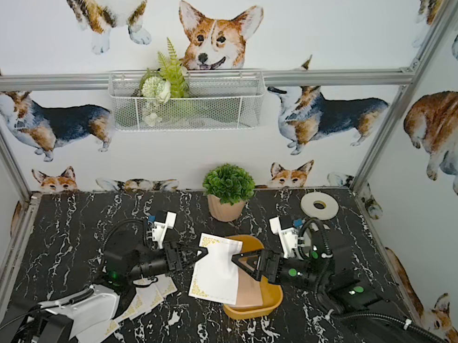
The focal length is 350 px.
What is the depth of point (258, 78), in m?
0.93
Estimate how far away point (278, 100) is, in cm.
102.0
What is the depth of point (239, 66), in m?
0.94
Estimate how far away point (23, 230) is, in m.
1.16
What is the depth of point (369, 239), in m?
1.11
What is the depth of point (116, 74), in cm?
93.3
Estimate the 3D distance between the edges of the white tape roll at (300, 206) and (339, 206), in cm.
13.1
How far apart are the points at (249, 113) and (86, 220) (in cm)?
61.6
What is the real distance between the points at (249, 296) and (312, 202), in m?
0.46
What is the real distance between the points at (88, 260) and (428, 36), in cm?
108.8
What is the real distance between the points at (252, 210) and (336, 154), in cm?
34.1
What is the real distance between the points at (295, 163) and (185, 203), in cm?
40.3
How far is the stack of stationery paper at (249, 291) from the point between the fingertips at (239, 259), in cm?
24.0
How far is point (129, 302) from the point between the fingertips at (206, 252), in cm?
20.5
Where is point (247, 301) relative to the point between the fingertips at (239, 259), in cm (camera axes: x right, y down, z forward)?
5.2, 13.4, 17.8
